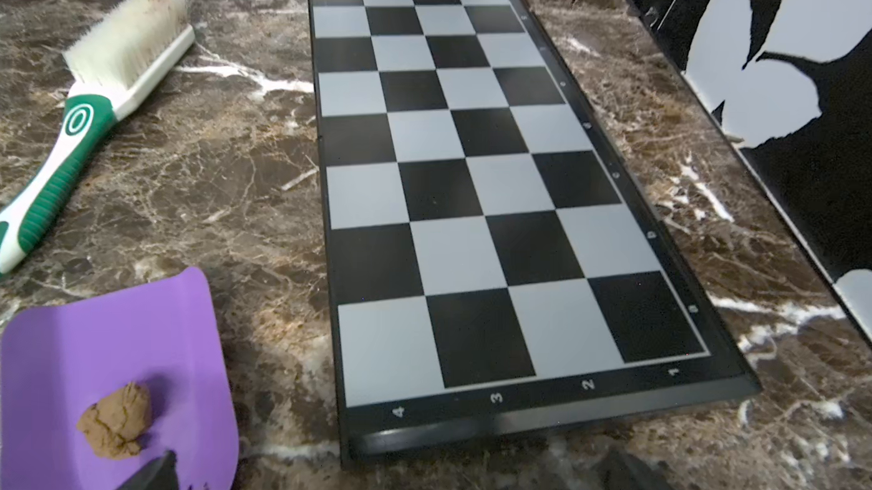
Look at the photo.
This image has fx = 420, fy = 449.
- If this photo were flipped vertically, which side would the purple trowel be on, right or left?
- left
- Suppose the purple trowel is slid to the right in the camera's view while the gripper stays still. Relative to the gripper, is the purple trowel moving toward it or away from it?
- toward it
